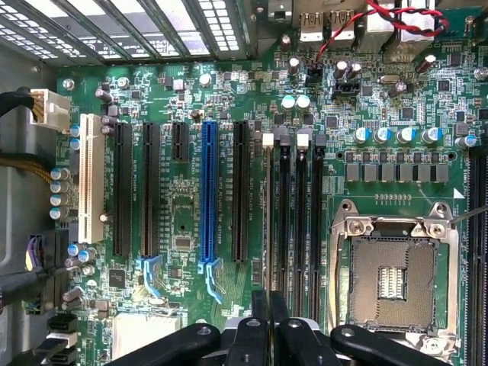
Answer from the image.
The range from the camera to the empty CPU socket located at 393,281 is 186 mm.
The empty CPU socket located at 393,281 has a width of 48 mm.
